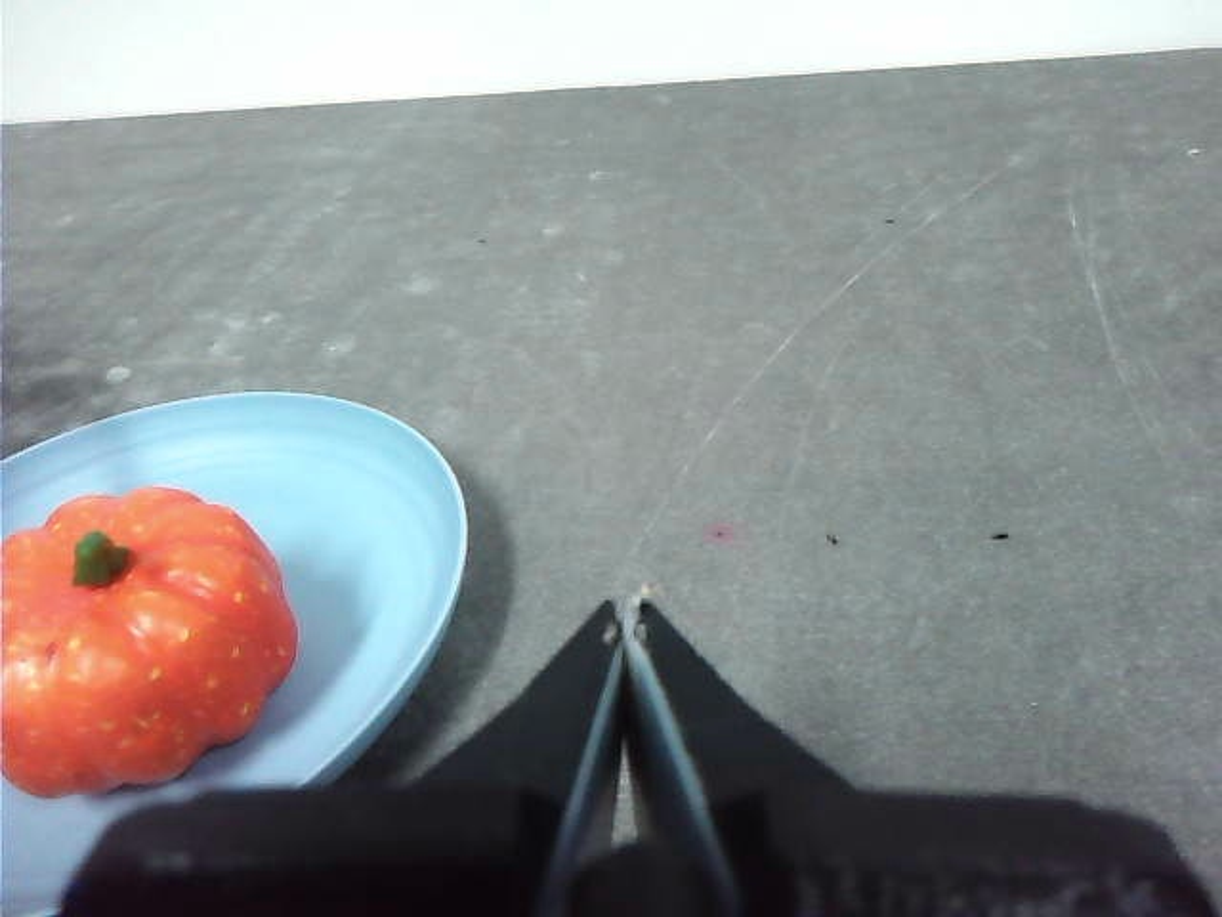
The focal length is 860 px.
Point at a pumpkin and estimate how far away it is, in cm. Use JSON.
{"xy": [138, 635], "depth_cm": 20.0}
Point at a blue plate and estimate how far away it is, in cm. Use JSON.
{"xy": [382, 514], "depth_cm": 30.0}
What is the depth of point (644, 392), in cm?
35.6
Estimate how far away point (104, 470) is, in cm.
31.7
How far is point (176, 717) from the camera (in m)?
0.20
